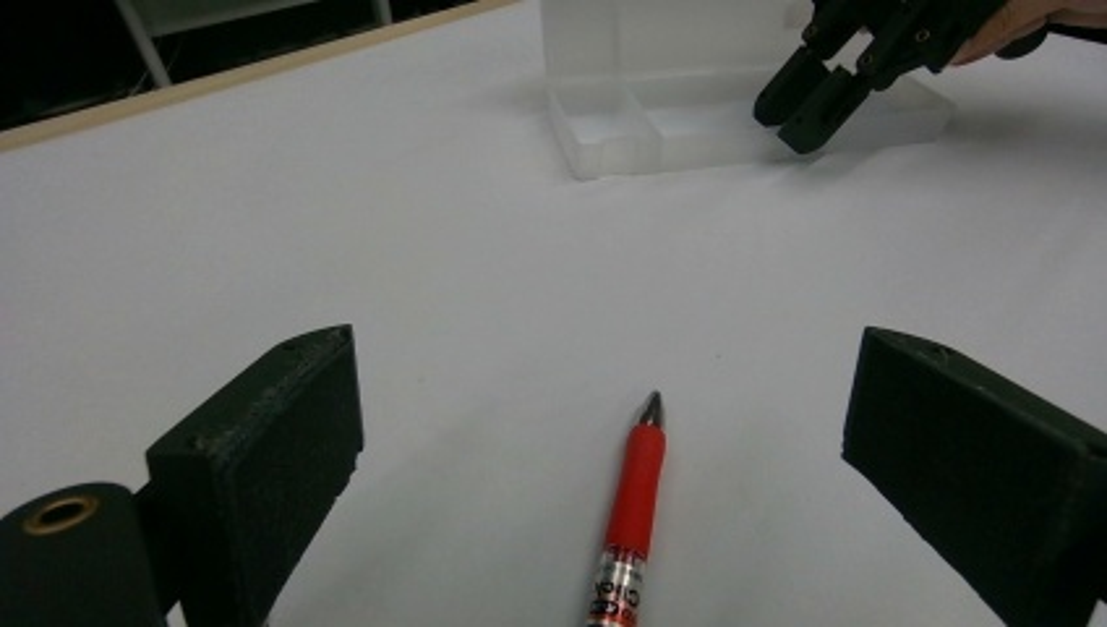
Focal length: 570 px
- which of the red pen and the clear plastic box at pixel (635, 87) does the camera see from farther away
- The clear plastic box.
